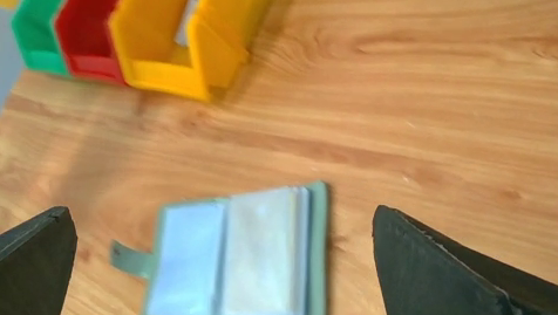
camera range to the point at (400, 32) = 39.4 centimetres
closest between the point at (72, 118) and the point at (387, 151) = the point at (387, 151)
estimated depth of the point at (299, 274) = 33.7 centimetres
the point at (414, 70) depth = 37.3 centimetres
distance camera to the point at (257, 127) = 42.8 centimetres
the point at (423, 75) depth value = 36.8 centimetres
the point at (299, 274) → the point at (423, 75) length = 16.4 centimetres
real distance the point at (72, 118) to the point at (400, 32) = 40.1 centimetres
